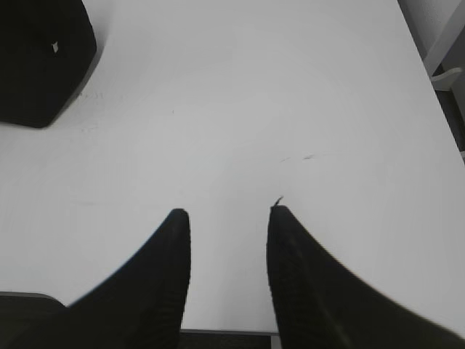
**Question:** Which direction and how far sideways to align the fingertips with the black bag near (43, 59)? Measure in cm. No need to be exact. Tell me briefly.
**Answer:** 18 cm to the left, roughly.

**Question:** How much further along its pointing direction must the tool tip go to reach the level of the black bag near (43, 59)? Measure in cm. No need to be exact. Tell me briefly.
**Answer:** Around 26 cm to go.

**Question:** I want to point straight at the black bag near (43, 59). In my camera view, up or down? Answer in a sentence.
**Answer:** I'd say up.

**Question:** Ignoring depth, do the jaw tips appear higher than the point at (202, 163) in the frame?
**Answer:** No.

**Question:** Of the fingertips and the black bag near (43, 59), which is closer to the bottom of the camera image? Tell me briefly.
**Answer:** The fingertips are closer to the bottom edge than the black bag near (43, 59).

